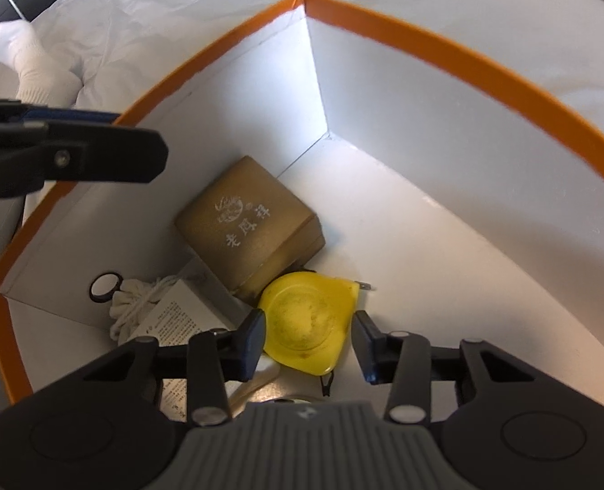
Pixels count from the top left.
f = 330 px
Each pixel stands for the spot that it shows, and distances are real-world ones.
The vector from the spot at pixel (361, 185) to the spot at pixel (505, 342) has a length of 13.3 centimetres.
From where the picture was taken, the spot at pixel (419, 422) is about 5.5 centimetres away.
From the viewpoint of this photo, the spot at pixel (201, 81) is 14.1 centimetres away.
